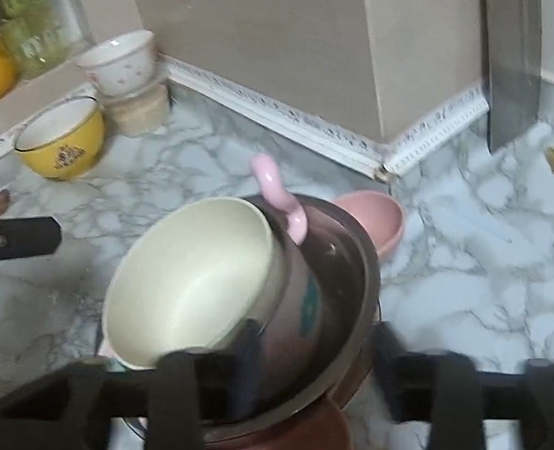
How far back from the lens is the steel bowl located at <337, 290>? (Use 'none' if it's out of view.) 0.279 meters.
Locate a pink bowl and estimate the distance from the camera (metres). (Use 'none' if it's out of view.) <382, 220>, 0.344 meters
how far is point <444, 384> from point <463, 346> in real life 0.264 meters.
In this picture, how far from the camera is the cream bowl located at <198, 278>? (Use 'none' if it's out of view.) 0.312 meters.
